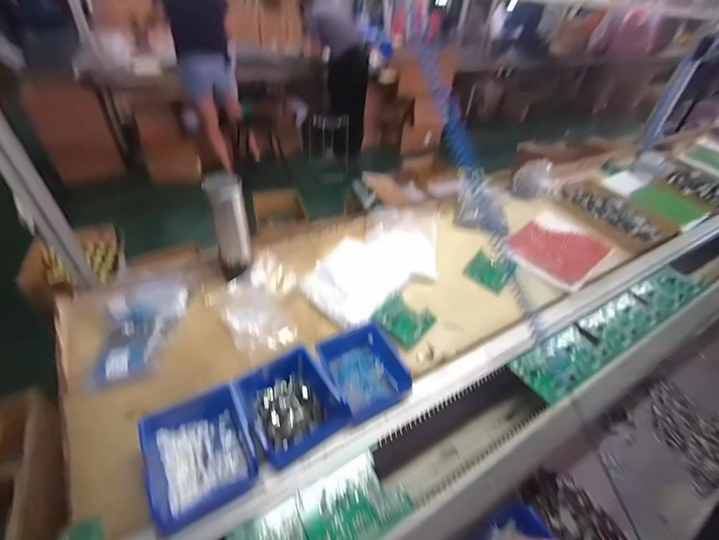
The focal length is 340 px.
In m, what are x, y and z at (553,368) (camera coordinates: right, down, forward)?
(0.345, 0.175, 0.599)

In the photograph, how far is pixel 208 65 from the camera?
83.40 inches

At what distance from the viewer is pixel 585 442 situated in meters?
0.542

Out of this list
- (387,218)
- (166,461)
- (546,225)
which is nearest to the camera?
(166,461)

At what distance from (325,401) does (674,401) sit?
0.641 metres

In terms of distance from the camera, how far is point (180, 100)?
87.19 inches

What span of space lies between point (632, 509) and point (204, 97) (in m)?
2.700

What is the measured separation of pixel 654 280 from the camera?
2.730ft

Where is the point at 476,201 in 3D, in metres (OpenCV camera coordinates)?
(0.319, -0.185, 0.913)

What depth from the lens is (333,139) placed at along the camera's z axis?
2.635 meters

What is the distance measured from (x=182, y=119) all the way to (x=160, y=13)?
0.579 m

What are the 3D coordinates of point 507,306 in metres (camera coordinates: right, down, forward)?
(0.334, 0.083, 0.757)

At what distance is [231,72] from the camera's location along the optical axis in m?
2.228

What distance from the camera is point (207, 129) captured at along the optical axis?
2.346 metres

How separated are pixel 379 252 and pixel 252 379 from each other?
1.265 ft

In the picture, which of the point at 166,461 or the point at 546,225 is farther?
the point at 546,225

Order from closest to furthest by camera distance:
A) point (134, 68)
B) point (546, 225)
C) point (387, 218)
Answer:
1. point (387, 218)
2. point (546, 225)
3. point (134, 68)

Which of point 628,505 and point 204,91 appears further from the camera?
point 204,91

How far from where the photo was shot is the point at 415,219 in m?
0.831

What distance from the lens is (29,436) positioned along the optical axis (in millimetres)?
515

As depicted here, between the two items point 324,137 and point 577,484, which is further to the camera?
point 324,137

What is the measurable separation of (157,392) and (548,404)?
0.634 meters

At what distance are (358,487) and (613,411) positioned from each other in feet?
1.562
